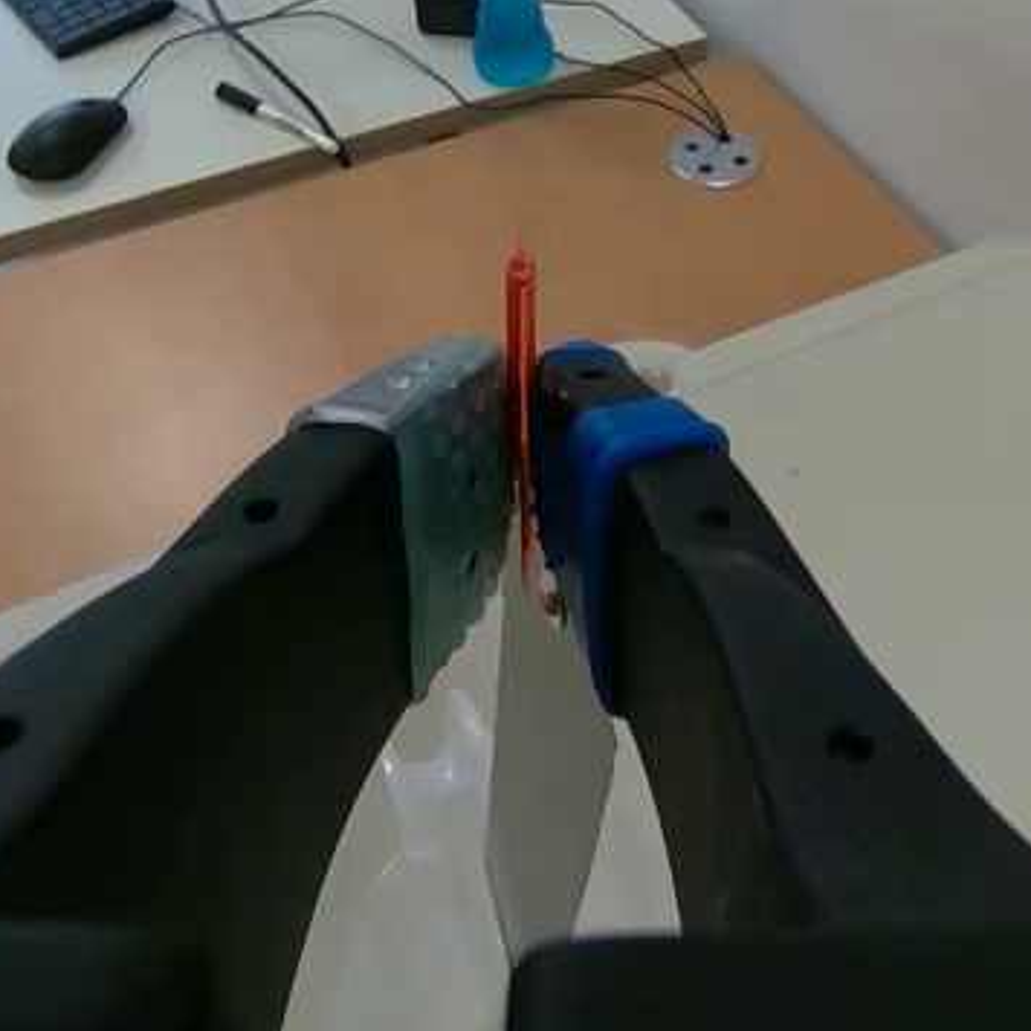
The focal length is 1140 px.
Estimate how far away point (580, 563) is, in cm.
10.8
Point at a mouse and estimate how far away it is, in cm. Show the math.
Pixel: (76, 131)
Endpoints: (25, 178), (103, 100)
Span in pixels = √((103 - 25)² + (178 - 100)²) = 110 px
Physical span ≈ 8.8 cm
Depth = focal length · physical span / span in pixels = 1140 · 8.8 / 110 = 91.2 cm
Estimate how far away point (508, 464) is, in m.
0.129
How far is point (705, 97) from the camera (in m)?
0.975
